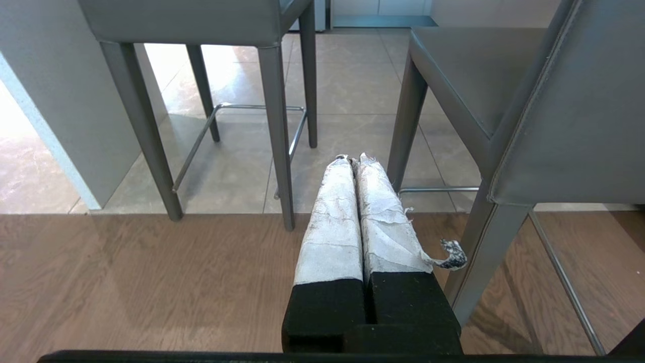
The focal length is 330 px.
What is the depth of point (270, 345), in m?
0.716
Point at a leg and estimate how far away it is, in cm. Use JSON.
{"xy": [119, 54], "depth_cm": 64.1}
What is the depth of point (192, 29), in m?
0.590
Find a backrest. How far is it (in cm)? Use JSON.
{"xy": [193, 21], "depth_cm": 58.0}
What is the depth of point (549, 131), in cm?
25.1
